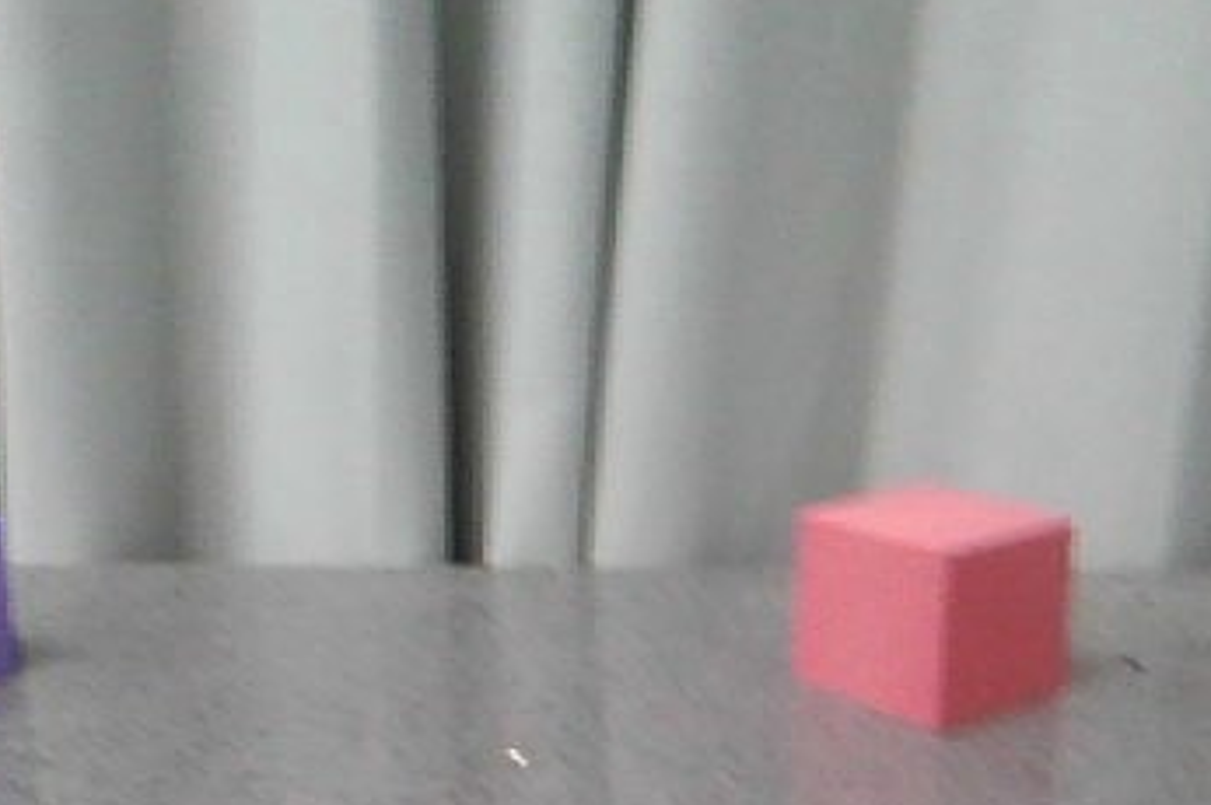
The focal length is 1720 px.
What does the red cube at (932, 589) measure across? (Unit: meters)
Roughly 0.084 m.
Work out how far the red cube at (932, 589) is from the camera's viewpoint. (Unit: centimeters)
The red cube at (932, 589) sits about 52.2 cm away.
